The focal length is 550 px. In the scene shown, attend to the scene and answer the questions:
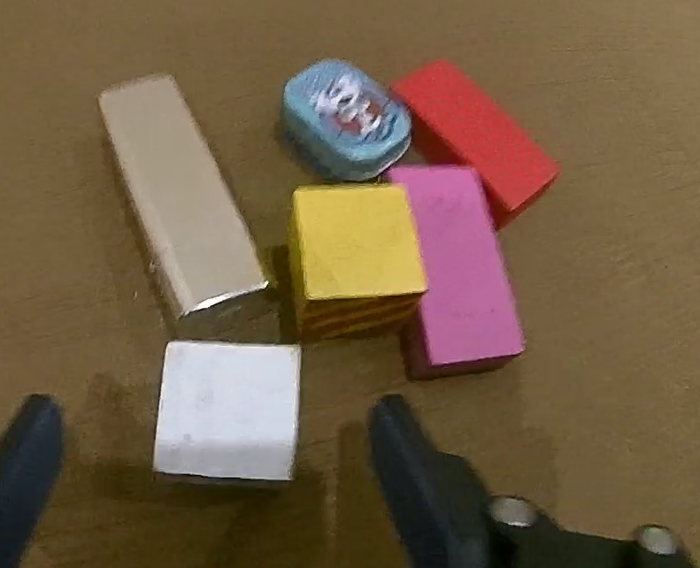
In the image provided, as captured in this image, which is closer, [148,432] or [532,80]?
[148,432]

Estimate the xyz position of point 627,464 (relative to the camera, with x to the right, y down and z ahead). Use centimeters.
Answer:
(9.0, 5.5, 15.0)

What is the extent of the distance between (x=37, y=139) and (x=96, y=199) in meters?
0.037

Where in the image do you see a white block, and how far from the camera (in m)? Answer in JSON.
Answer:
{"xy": [227, 411], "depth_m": 0.108}

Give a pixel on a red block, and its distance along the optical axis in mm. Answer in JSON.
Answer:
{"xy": [473, 138], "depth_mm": 169}

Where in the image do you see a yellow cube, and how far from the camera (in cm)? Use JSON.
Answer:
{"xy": [356, 255], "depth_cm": 12.9}

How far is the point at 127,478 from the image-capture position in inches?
4.93

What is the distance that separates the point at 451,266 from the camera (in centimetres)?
14.6

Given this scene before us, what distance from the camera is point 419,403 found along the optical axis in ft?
0.481

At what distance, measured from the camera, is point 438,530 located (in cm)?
8.2

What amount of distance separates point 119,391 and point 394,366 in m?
0.075

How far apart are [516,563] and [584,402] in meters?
0.094

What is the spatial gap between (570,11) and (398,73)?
12.0 cm

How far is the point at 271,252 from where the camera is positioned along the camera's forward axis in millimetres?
157

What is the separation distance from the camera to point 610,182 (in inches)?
7.57

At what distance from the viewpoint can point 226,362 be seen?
112mm

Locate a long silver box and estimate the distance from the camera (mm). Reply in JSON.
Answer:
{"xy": [178, 202], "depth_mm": 139}

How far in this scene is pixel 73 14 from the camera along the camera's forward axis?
0.187 metres

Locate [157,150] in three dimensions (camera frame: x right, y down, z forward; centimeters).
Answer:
(-5.4, -3.8, 14.5)

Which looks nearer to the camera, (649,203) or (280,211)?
(280,211)

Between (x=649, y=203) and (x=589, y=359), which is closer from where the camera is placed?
(x=589, y=359)

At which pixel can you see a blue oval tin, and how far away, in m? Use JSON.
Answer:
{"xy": [345, 116], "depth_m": 0.156}

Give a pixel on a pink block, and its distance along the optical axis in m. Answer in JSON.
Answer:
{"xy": [462, 266], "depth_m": 0.147}
